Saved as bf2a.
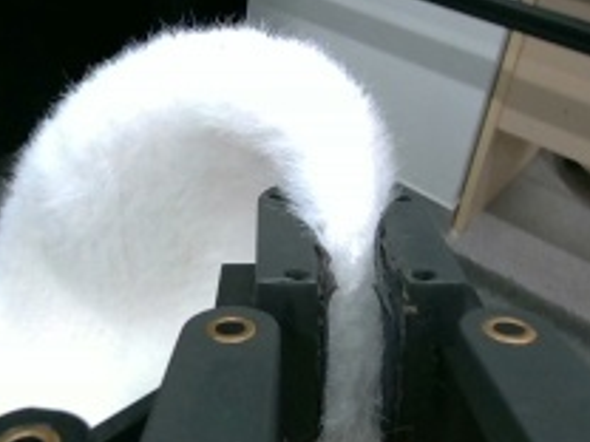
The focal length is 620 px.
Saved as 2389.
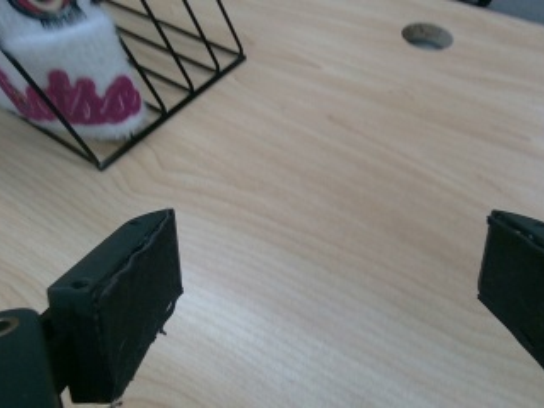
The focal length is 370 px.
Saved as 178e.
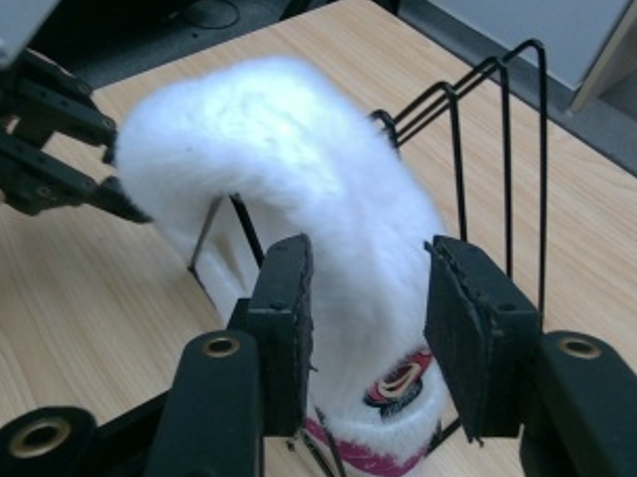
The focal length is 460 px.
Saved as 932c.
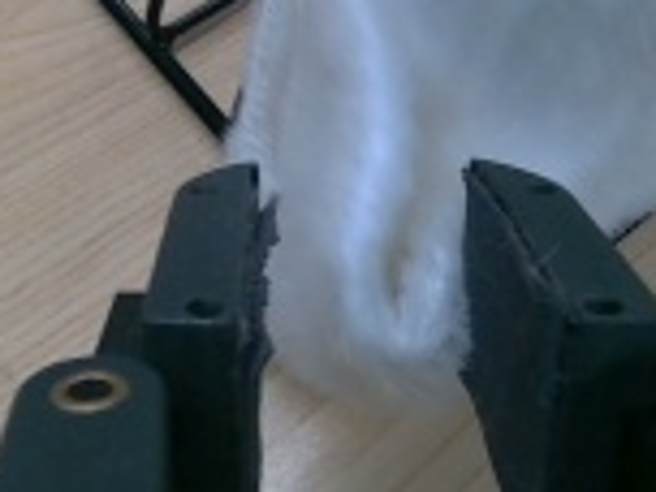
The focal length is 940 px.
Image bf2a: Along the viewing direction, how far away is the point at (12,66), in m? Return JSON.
{"result_m": 1.44}

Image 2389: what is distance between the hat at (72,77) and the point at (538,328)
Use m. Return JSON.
{"result_m": 0.25}

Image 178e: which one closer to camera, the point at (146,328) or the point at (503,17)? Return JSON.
{"result": "point at (146,328)"}

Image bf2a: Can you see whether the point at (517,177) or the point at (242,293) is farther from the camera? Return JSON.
{"result": "point at (517,177)"}

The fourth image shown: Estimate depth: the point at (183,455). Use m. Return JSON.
{"result_m": 0.08}

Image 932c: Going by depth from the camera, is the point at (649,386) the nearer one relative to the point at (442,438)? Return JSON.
{"result": true}

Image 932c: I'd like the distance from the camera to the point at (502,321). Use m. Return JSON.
{"result_m": 0.09}

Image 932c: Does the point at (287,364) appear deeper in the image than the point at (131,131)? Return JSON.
{"result": false}

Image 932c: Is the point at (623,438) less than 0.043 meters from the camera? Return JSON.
{"result": false}

